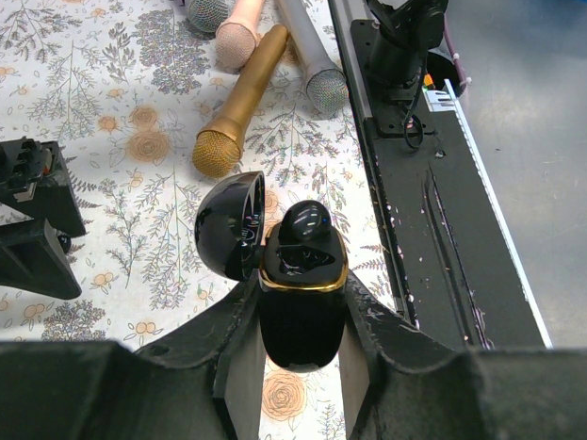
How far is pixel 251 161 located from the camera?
0.445m

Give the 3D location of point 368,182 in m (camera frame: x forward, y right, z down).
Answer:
(0.451, 0.085, -0.042)

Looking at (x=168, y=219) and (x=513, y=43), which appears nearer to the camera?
(x=168, y=219)

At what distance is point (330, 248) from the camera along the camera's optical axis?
114mm

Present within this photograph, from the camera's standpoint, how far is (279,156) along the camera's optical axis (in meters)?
0.451

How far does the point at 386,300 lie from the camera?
1.260 ft

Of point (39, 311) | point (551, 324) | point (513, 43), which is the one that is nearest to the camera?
point (39, 311)

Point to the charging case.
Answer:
[302, 311]

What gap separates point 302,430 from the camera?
320mm

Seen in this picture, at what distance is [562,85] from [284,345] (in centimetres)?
63.3

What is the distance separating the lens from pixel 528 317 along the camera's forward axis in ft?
1.253

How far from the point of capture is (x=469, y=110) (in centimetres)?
50.6

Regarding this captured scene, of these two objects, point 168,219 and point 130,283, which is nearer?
point 130,283

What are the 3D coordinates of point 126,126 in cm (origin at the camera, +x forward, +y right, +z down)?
(45.3, -18.3, -10.3)

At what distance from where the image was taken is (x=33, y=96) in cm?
46.3

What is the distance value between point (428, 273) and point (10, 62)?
1.733 ft

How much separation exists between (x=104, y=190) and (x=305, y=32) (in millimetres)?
304

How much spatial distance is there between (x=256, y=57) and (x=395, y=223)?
0.837 ft
